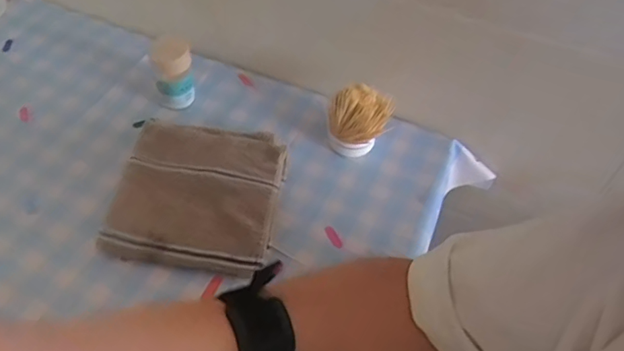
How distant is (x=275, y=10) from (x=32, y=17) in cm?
35.6

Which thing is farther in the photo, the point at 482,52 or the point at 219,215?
the point at 482,52

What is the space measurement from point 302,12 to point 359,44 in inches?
3.61

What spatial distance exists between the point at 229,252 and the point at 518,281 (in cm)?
28.7

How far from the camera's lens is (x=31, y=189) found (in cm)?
57.4

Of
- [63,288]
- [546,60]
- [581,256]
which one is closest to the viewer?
[581,256]

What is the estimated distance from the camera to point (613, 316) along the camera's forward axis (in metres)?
0.26

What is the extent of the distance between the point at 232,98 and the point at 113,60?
0.612 feet

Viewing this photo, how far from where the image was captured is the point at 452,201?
761mm

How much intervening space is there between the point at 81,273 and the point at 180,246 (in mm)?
105

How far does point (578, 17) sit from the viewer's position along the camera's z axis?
52.7 cm

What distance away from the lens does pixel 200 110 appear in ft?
2.20

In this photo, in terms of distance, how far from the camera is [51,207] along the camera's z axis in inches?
22.22

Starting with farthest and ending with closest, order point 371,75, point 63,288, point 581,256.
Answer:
point 371,75 → point 63,288 → point 581,256

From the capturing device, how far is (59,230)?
0.55 metres

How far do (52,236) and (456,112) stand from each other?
1.792 feet

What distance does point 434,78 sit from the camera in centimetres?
71.4

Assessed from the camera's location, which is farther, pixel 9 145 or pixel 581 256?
pixel 9 145

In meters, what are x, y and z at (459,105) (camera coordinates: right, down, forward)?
(0.205, -0.098, 0.748)

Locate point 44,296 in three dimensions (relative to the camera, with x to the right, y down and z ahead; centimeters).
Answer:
(-25.8, 11.6, 50.5)

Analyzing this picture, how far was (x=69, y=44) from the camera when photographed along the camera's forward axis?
73.1 cm

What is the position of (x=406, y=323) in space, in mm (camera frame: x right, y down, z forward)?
(63, 98, 359)
